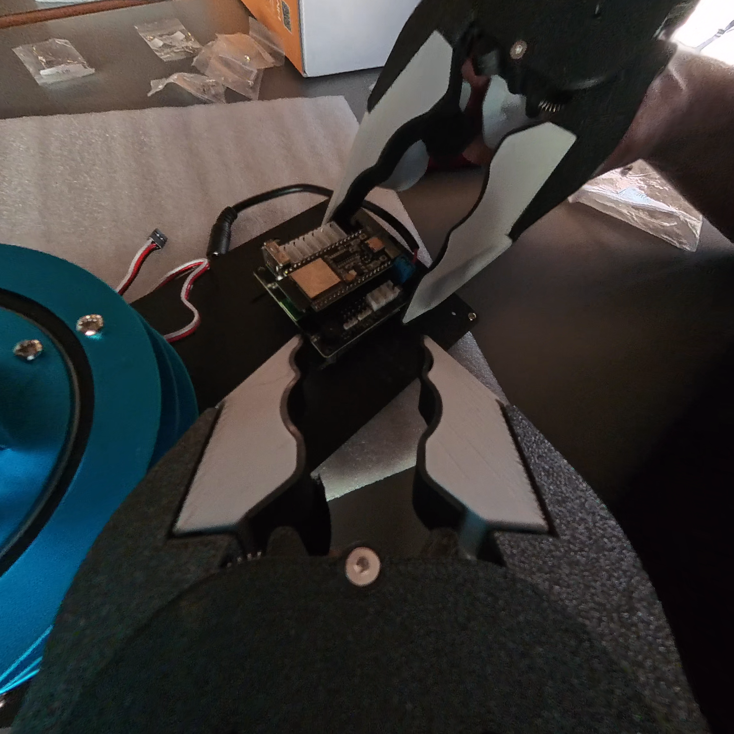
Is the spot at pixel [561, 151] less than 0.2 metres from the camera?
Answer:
yep
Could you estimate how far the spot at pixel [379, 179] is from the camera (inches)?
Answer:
6.4 inches
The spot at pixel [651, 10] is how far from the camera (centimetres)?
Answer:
10.2 centimetres
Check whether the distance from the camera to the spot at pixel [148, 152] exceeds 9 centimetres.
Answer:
yep
